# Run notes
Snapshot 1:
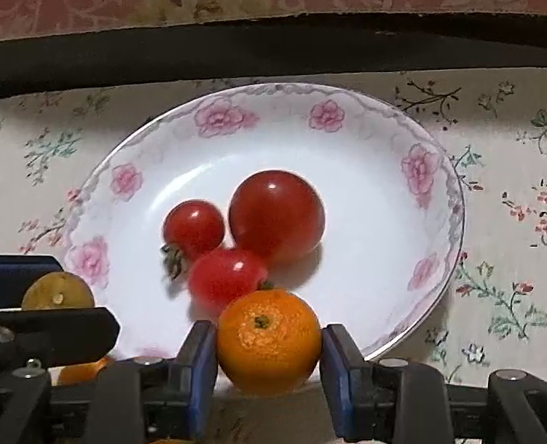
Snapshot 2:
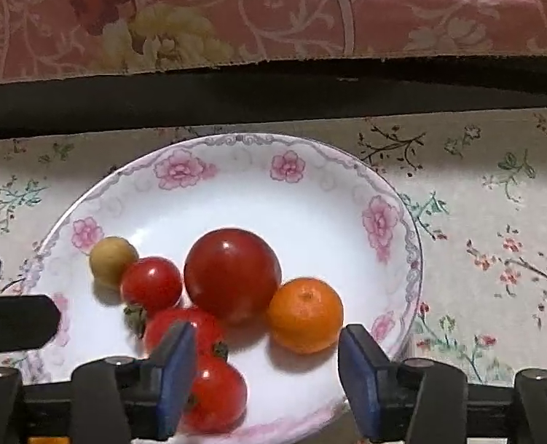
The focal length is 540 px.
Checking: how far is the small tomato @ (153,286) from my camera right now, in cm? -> 24.0
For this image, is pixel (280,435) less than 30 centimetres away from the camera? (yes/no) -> Yes
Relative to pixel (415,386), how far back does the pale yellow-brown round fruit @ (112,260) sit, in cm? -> 14.9
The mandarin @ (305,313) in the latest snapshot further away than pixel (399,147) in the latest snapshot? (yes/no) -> No
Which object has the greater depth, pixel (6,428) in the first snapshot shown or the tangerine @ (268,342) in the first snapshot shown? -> tangerine @ (268,342) in the first snapshot shown
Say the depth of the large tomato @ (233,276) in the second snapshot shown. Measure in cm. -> 22.5
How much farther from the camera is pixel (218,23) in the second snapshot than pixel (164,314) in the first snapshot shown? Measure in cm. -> 5.9
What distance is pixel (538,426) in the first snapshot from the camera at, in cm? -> 7.2
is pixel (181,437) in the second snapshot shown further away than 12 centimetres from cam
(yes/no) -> Yes
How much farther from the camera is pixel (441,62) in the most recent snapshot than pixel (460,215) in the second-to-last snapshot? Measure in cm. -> 7.3
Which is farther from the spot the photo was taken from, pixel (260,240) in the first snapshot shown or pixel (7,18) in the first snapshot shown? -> pixel (7,18) in the first snapshot shown
